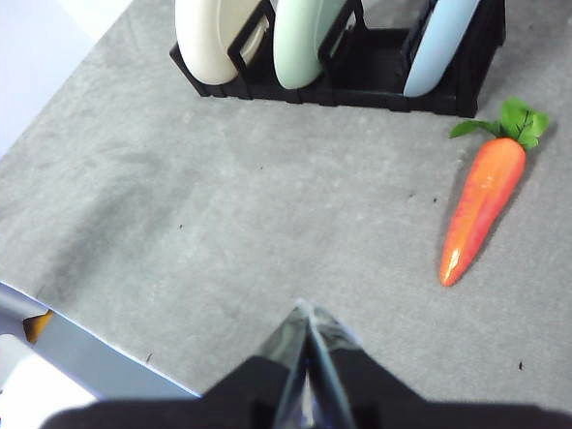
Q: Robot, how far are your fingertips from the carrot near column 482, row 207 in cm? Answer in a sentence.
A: The fingertips are 28.3 cm from the carrot near column 482, row 207.
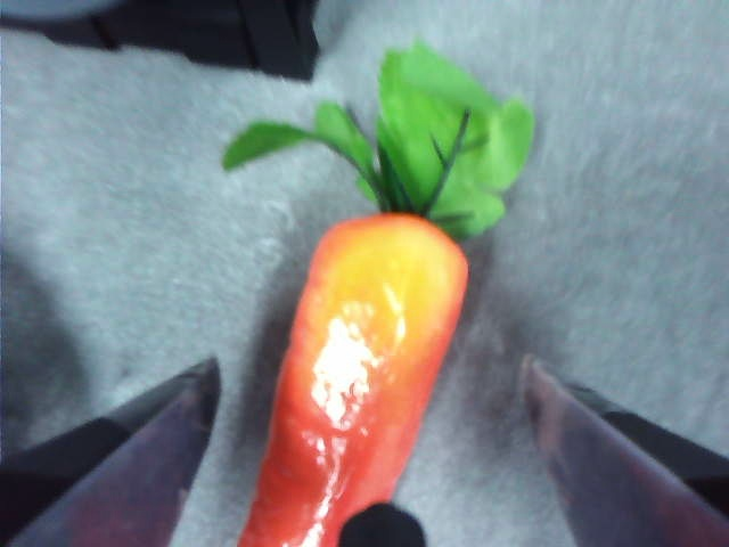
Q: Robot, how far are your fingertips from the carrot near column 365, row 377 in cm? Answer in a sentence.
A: The fingertips are 1.8 cm from the carrot near column 365, row 377.
